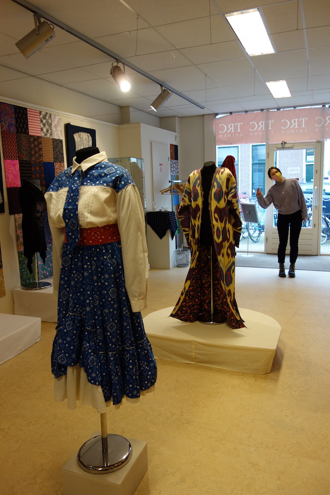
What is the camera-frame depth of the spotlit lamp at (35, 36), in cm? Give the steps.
Opposite edges: (47, 22), (23, 56)
Actual size parallel to the image plane ≈ 30.4 cm
Size in the image = sqrt((47 - 23)^2 + (56 - 22)^2) = 42 px
Focal length ≈ 380 px
Distance from the camera = focal length * actual size / size in the image = 380 * 30.4 / 42 = 275.0 cm
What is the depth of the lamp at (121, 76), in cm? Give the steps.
Opposite edges: (114, 62), (125, 92)
Actual size parallel to the image plane ≈ 32.7 cm
Size in the image = sqrt((125 - 114)^2 + (92 - 62)^2) = 32 px
Distance from the camera = focal length * actual size / size in the image = 380 * 32.7 / 32 = 388.3 cm
